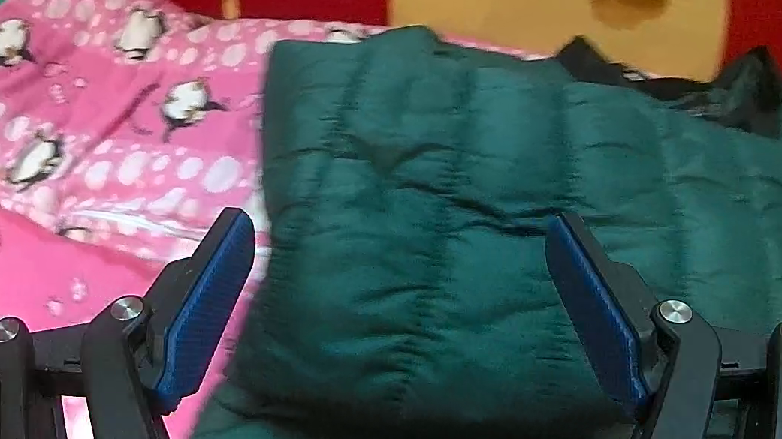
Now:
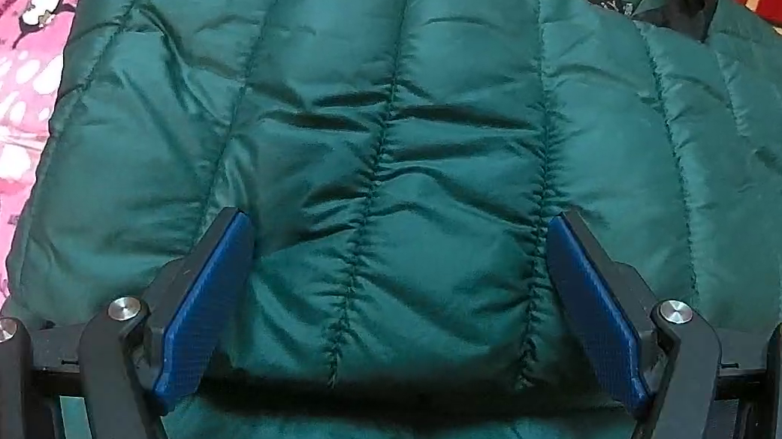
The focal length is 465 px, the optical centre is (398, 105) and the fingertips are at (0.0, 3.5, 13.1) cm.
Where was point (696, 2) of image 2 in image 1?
[773, 99]
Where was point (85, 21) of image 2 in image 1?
[288, 140]
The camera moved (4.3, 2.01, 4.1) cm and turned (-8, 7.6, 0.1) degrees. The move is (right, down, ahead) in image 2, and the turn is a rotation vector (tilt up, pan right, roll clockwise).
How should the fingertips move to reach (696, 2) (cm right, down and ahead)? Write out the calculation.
Match in image 1: (773, 99)
Lens distortion: too large to triangulate
Depth ≈ 23.1 cm
Right of the camera ≈ 17.8 cm
Down from the camera ≈ -6.1 cm
From the fingertips = (right, down, depth) − fingertips = (17.8, -6.1, 23.1) − (0.0, 3.5, 13.1) = (17.8, -9.6, 10.0) cm
Is that point where the fingertips would close? no
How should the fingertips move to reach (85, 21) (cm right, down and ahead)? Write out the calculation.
Match in image 1: (288, 140)
Lens distortion: too large to triangulate
Depth ≈ 13.7 cm
Right of the camera ≈ -11.2 cm
Down from the camera ≈ -3.0 cm
From the fingertips = (right, down, depth) − fingertips = (-11.2, -3.0, 13.7) − (0.0, 3.5, 13.1) = (-11.2, -6.5, 0.6) cm
Is that point where the fingertips would close? no
